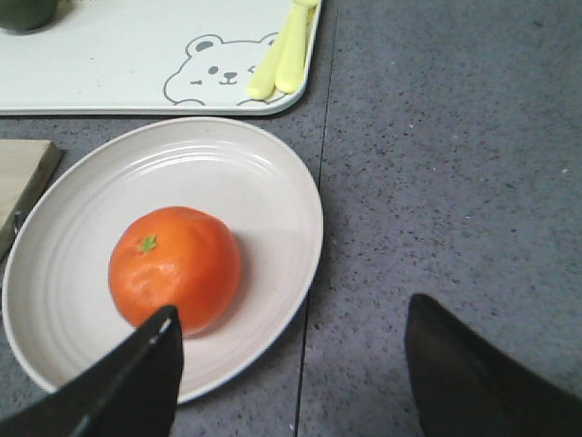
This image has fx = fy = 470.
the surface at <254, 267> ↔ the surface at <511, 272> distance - 5.9 in
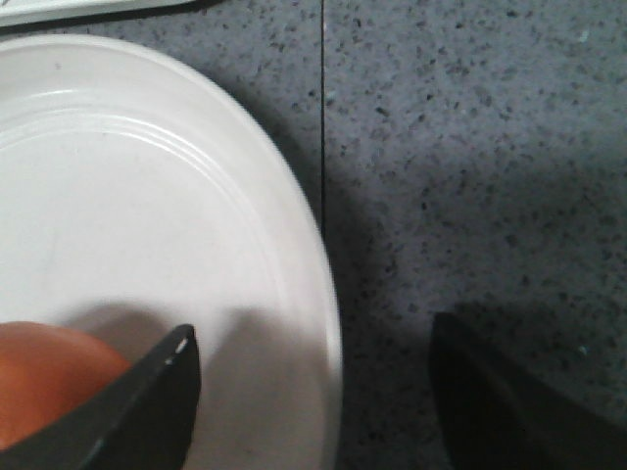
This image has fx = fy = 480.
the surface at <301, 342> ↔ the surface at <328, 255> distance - 1.2 in
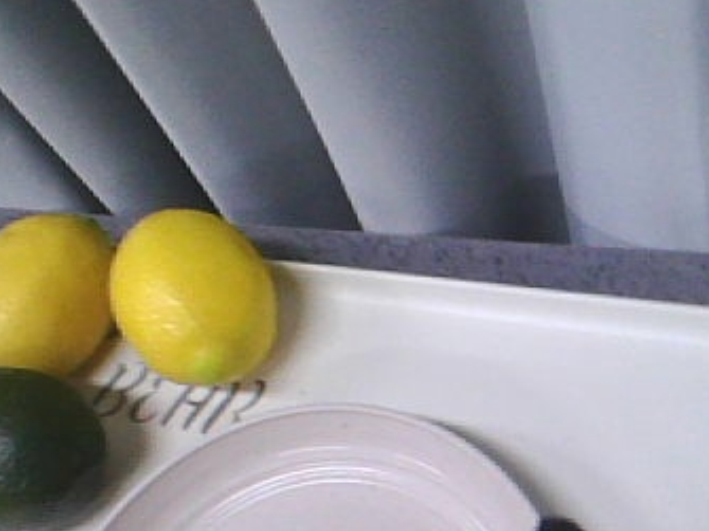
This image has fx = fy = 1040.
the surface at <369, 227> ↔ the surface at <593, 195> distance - 4.1 in
